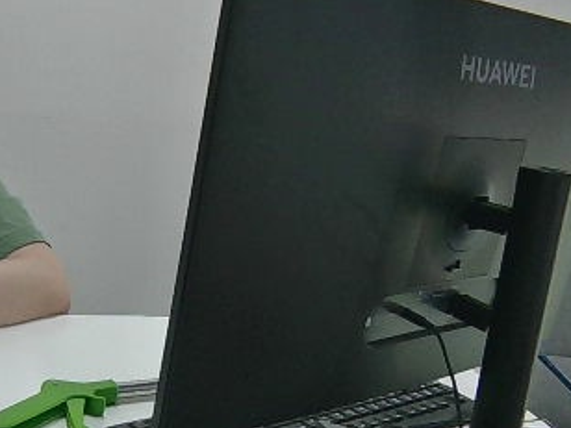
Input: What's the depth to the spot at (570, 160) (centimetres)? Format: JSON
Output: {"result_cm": 79.8}
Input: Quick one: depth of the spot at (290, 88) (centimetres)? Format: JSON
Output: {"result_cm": 52.8}
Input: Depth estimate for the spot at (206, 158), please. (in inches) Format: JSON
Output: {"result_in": 20.0}
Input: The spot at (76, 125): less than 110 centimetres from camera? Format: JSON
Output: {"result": false}
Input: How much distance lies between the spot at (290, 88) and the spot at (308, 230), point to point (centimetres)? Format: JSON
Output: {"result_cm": 10.0}
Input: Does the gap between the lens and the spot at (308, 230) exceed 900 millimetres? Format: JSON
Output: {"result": false}
